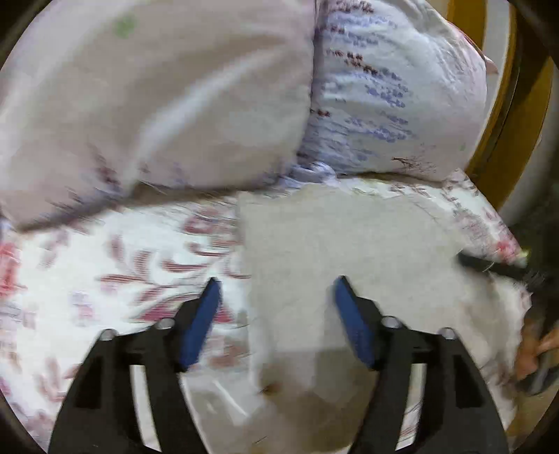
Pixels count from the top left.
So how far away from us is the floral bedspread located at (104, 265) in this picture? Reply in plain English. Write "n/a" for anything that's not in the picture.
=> Roughly 6.1 inches.
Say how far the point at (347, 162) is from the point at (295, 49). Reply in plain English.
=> Roughly 6.6 inches in a straight line.
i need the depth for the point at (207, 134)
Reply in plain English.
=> I'd estimate 7.2 inches.
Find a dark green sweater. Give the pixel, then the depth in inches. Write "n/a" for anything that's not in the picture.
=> n/a
